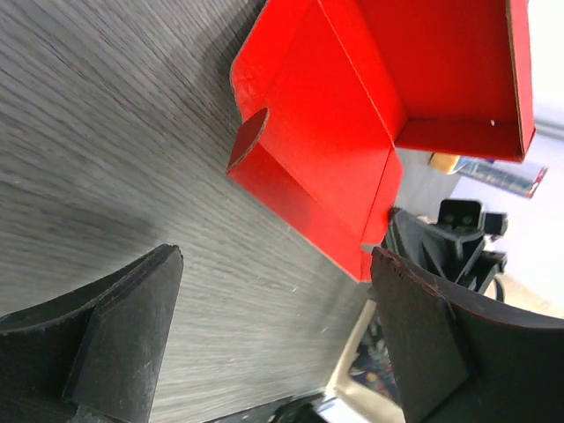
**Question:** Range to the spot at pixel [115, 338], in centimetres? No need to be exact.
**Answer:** 9 centimetres.

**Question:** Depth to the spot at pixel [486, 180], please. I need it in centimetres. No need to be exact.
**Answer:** 56 centimetres.

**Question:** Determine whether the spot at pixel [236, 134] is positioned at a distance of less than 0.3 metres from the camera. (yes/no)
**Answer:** Yes.

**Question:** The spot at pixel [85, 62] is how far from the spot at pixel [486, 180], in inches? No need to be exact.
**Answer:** 23 inches.

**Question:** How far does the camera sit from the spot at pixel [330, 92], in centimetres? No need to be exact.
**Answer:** 18 centimetres.

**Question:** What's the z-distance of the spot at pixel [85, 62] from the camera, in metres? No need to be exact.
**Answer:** 0.10 metres.

